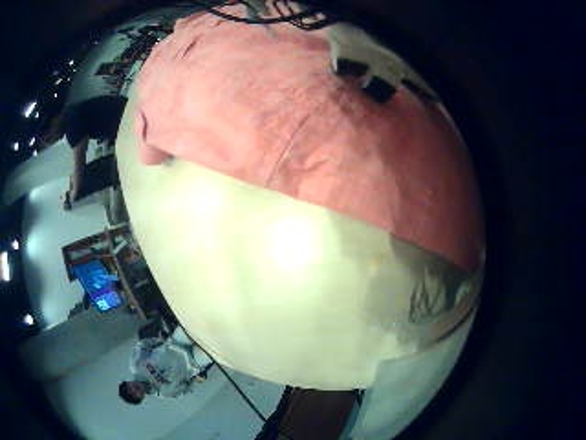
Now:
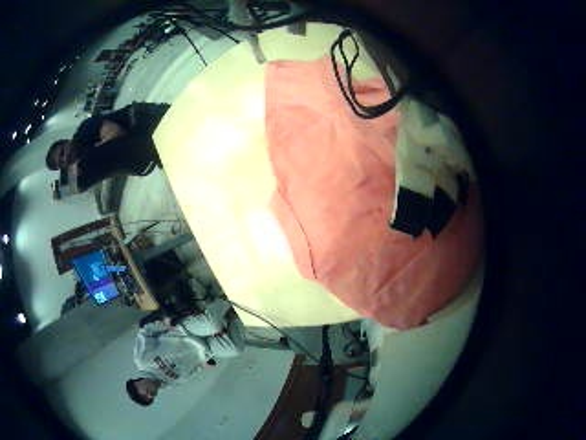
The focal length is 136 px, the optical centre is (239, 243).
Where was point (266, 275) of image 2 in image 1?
[196, 306]
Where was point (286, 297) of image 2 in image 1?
[228, 342]
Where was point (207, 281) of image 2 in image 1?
hidden
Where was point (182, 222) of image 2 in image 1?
hidden
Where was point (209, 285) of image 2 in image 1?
hidden
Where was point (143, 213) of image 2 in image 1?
hidden
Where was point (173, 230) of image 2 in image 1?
hidden
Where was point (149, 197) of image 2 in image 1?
hidden
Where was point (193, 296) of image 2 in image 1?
hidden
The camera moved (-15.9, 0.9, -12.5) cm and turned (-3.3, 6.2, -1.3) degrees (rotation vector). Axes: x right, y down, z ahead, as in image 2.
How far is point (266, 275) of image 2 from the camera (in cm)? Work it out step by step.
Match in image 1: (196, 306)
Lens distortion: small
Without the rotation = (196, 306) rotated by (3.3, -6.2, 1.3) degrees = (179, 298)
Disparity in x = 179 - 266 = -87 px
Pixels from centre = 179 - 239 = -60 px
Depth = (focal length * move right - pixels from centre * move ahead) / disparity = (136 * (-15.9) - (-60) * (-12.5)) / (-87) = (-2162.4 - 750) / (-87) = -2912.4 / (-87) = 33.5 cm
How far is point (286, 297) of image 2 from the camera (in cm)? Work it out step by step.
Match in image 1: (228, 342)
Lens distortion: too large to triangulate
Estimated depth: about 31.9 cm
